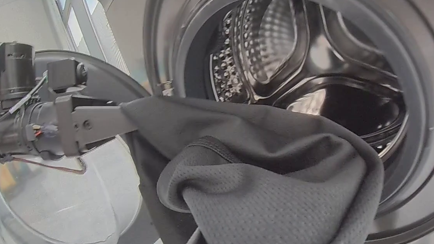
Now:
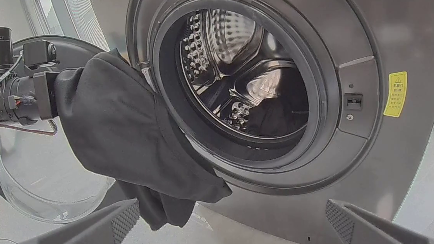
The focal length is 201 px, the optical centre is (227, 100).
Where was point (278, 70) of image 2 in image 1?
[323, 89]
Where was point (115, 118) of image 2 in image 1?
moved
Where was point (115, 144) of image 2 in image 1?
moved
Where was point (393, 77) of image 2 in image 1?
out of view
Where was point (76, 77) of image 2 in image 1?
moved
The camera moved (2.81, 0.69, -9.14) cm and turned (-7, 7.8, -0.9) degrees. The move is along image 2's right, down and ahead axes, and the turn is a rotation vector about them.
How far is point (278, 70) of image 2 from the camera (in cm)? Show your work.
Match in image 1: (323, 89)
Lens distortion: too large to triangulate
Estimated depth: about 56.8 cm
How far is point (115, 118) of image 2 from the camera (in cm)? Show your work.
Match in image 1: it moved, so can't triangulate
Estimated depth: about 18.7 cm
